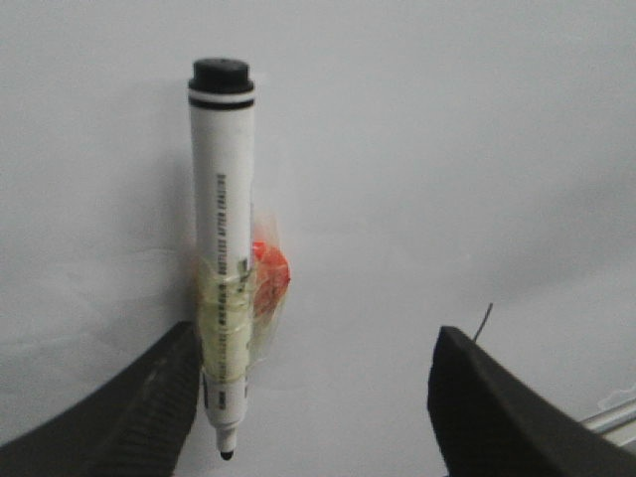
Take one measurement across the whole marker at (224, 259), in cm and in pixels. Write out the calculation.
Real size ≈ 1.5 cm
Edges: (198, 259), (251, 259)
Size in the image = 251 - 198 = 53 px
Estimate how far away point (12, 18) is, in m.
0.11
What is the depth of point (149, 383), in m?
0.08
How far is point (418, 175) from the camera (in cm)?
17.9
